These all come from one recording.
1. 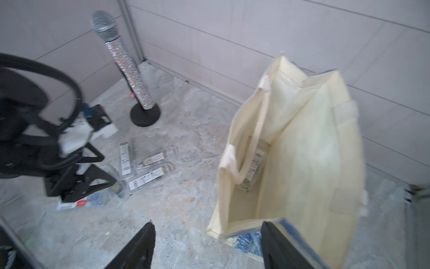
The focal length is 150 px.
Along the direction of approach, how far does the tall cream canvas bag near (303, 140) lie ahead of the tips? The axial distance from the jaws to the tall cream canvas bag near (303, 140) is 0.245 m.
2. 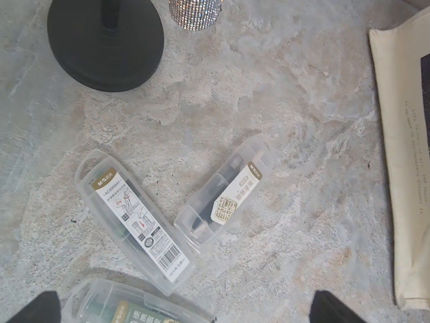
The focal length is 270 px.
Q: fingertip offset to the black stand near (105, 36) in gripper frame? Relative to the gripper's fingertips, the black stand near (105, 36) is positioned 0.079 m to the left, 0.060 m up and 0.213 m forward.
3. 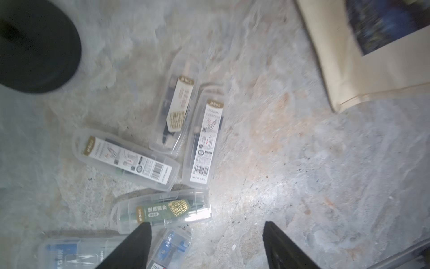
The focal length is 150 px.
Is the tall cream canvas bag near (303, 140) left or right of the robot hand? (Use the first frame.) The tall cream canvas bag near (303, 140) is positioned to the gripper's right.
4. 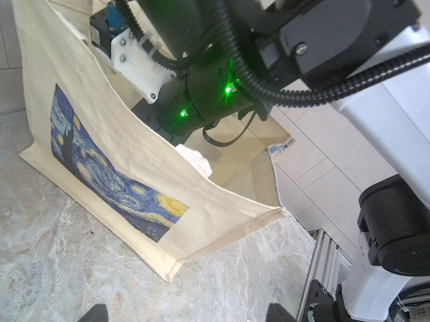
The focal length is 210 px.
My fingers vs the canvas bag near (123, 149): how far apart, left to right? The lateral move that lines the hand up with the canvas bag near (123, 149) is 0.066 m to the left.
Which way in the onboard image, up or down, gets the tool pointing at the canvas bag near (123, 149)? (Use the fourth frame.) Per the wrist feed, pointing the jaws at the canvas bag near (123, 149) needs a move up.
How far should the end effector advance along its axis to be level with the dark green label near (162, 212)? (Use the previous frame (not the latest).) For the fingertips to be even with the dark green label near (162, 212), the arm must advance 0.085 m.
